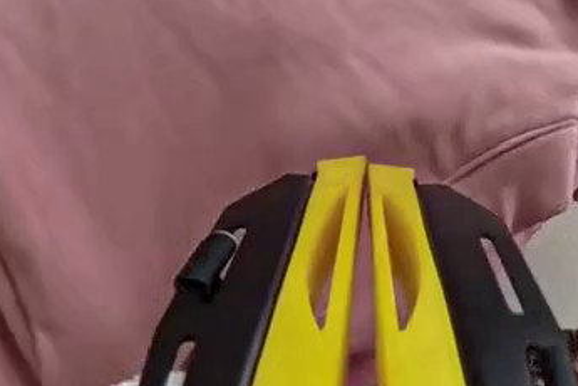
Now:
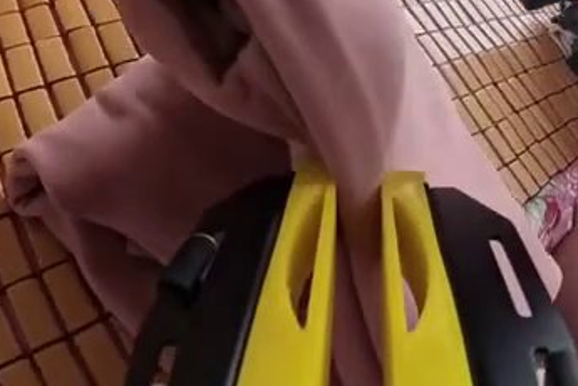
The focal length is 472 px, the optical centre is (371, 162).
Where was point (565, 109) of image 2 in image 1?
out of view
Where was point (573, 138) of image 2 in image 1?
out of view
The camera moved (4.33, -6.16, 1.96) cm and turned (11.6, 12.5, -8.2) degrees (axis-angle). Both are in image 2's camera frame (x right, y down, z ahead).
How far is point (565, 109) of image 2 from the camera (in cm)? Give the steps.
Match in image 1: out of view, so can't triangulate
Estimated depth ≈ 54.2 cm
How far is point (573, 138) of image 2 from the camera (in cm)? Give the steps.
Match in image 1: out of view, so can't triangulate
Estimated depth ≈ 52.0 cm
